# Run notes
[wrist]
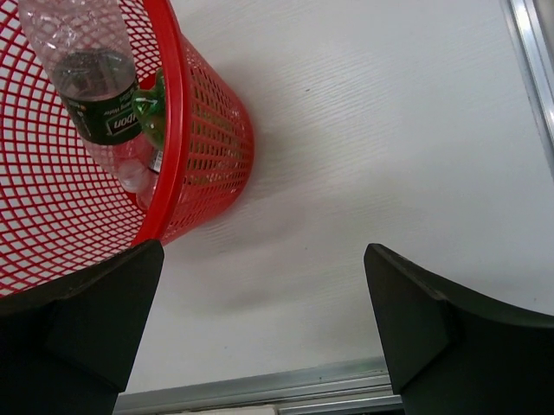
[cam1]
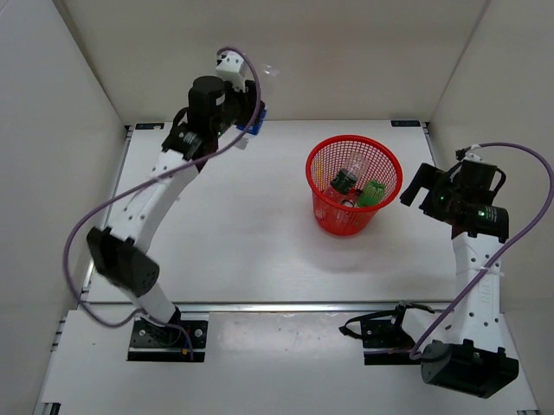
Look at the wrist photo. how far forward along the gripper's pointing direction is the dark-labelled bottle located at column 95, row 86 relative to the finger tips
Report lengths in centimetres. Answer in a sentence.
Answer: That'd be 15.6 cm.
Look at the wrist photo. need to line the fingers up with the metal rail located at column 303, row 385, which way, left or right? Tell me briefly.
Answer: Hmm, right.
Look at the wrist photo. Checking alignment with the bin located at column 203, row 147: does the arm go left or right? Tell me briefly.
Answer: Looks like left.
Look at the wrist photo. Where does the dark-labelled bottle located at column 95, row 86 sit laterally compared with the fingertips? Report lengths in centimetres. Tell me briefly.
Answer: Best guess: 13.5 cm to the left.
